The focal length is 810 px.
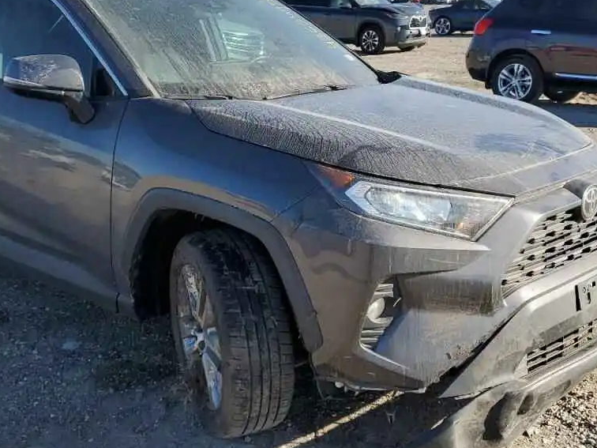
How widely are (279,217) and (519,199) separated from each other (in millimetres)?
813

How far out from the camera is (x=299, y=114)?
3182 mm

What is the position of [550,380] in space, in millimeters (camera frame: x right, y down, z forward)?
(838, 524, 2810)

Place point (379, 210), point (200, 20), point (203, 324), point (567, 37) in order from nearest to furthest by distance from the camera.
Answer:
point (379, 210), point (203, 324), point (200, 20), point (567, 37)

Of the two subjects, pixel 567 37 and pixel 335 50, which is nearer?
pixel 335 50

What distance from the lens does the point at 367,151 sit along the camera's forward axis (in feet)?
9.18

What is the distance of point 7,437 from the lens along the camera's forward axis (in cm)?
325

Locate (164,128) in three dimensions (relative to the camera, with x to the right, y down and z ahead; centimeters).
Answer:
(-52, -37, 314)

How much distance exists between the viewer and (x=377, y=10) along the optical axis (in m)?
20.6

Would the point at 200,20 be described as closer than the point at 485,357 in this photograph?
No

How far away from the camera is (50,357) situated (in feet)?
12.8

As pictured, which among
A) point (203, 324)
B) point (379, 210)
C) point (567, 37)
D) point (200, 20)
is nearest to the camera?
point (379, 210)

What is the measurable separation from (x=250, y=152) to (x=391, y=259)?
2.15 ft

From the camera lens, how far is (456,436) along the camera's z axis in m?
2.62

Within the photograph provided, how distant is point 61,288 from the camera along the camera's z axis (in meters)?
3.68

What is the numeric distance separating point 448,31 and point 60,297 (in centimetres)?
2807

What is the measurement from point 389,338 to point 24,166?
194 centimetres

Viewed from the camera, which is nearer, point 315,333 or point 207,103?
point 315,333

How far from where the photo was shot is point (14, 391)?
3.60m

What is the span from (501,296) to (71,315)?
252 centimetres

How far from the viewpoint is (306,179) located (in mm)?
2719

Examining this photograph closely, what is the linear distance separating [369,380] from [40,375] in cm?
178

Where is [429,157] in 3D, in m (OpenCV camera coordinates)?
(0.44, -0.23, 2.83)
